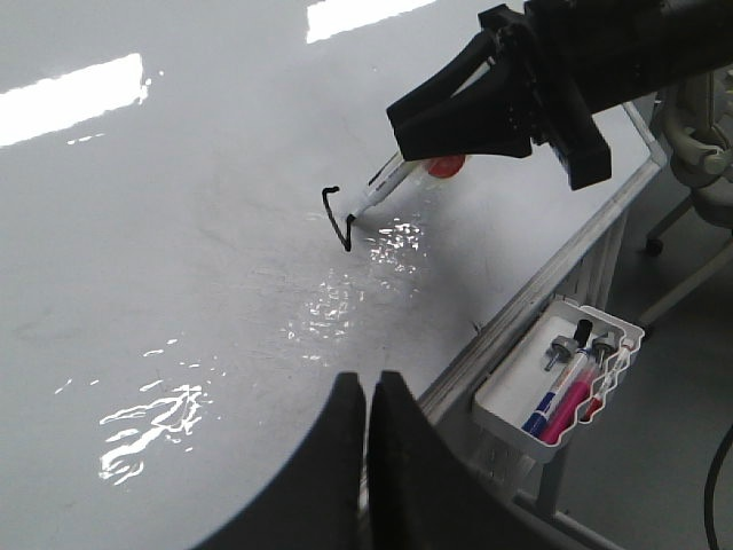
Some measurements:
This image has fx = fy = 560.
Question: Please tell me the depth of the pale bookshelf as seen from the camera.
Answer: No pale bookshelf in this image.

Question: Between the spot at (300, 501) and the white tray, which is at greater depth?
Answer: The white tray.

